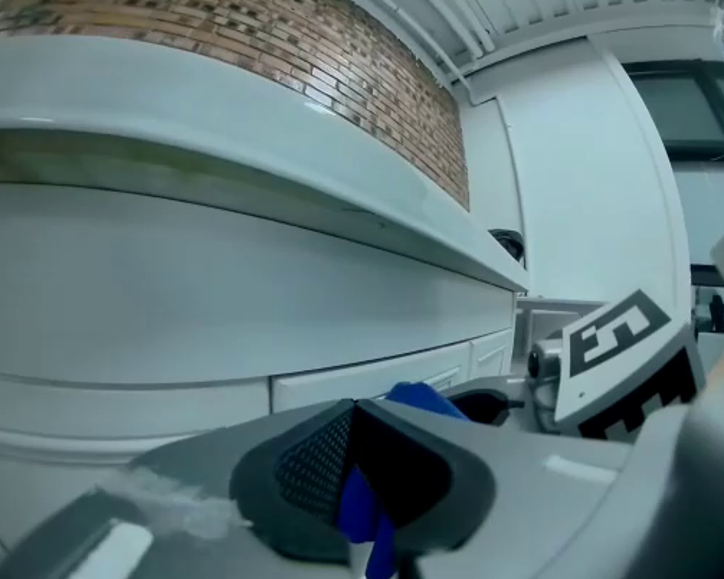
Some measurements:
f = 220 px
Which sits in front relative to the camera, the spot at (x=307, y=352) or the spot at (x=494, y=323)? -> spot at (x=307, y=352)
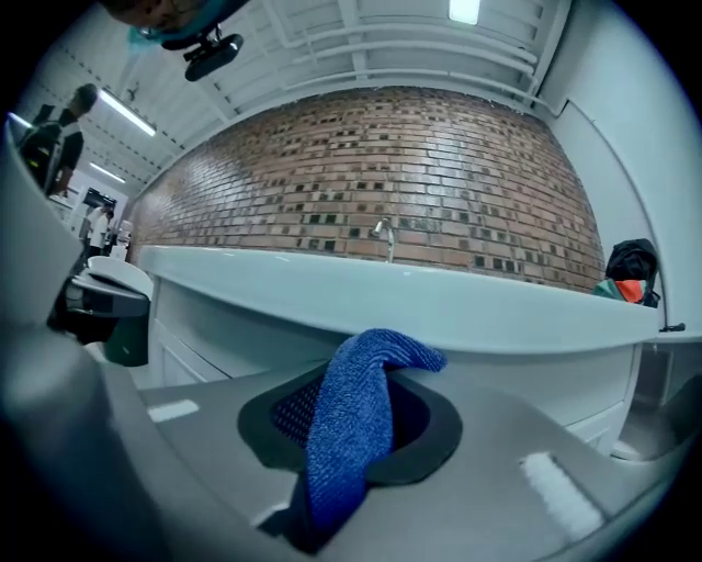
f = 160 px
Which sits in front relative to the camera, the spot at (x=381, y=356) or the spot at (x=339, y=178)? -> spot at (x=381, y=356)
